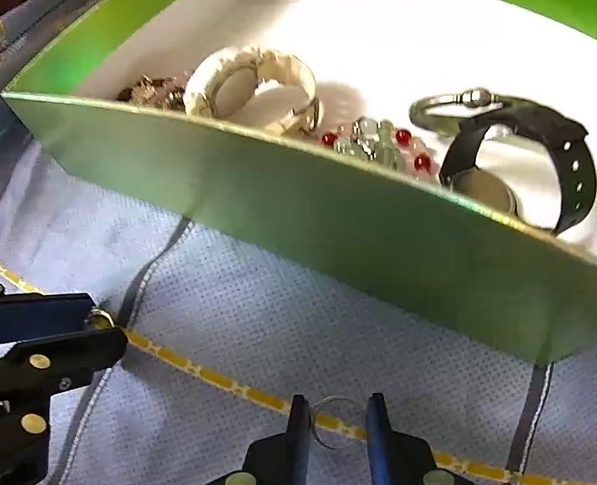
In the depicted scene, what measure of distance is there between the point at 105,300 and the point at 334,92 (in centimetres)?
15.4

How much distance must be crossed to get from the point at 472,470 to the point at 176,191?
151mm

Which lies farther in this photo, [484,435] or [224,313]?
[224,313]

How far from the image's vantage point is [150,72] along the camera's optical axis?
9.32 inches

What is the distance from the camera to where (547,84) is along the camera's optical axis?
0.625 ft

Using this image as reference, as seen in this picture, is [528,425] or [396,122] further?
[396,122]

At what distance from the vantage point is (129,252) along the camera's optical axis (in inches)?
6.75

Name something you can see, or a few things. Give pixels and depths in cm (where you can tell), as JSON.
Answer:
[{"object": "green box", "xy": [347, 224], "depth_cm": 11.0}, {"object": "black watch", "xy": [569, 146], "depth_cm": 9.2}, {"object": "white watch", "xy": [251, 82], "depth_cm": 18.9}, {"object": "silver bangle", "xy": [448, 103]}]

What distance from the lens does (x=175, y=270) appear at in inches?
6.34

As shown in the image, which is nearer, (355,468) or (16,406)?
(16,406)

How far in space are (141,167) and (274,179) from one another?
7.0 cm

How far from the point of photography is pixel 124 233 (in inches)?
7.00

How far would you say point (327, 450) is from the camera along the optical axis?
118 mm

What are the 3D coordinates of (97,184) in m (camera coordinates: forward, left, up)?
(0.196, 0.111, 0.036)

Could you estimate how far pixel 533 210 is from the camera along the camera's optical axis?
0.15m

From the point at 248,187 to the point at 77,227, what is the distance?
12.0cm

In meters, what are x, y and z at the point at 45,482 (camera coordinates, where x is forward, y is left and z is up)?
(0.118, 0.112, -0.093)

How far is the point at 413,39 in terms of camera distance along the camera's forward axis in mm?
224
